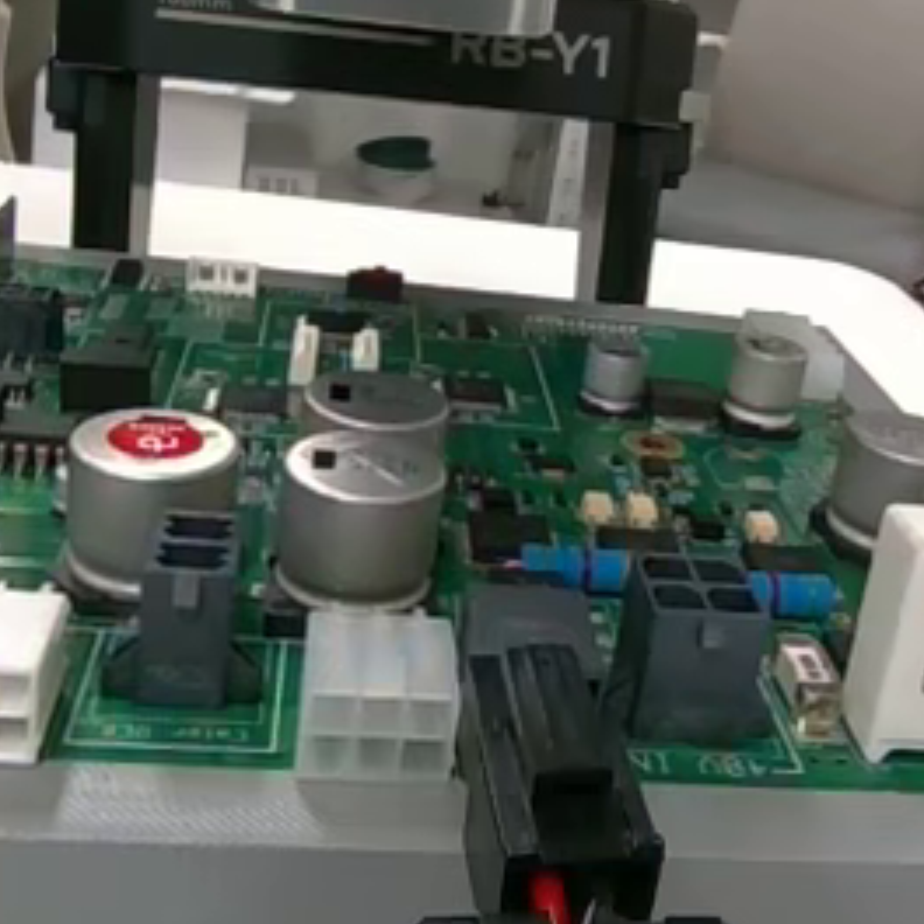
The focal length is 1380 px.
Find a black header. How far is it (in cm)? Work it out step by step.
Location: (684, 645)
Endpoints: (693, 551), (693, 747)
Apparent span = 747 - 551 = 196 px
Actual span ≈ 2.0 cm
Distance from the camera = focal length · actual span / apparent span = 1380 · 2.0 / 196 = 14.1 cm
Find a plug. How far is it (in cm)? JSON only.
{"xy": [558, 803], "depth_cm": 10.9}
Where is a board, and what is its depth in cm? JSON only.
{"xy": [229, 740], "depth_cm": 12.8}
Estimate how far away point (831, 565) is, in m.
0.181
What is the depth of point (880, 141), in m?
2.046
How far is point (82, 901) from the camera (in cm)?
11.5
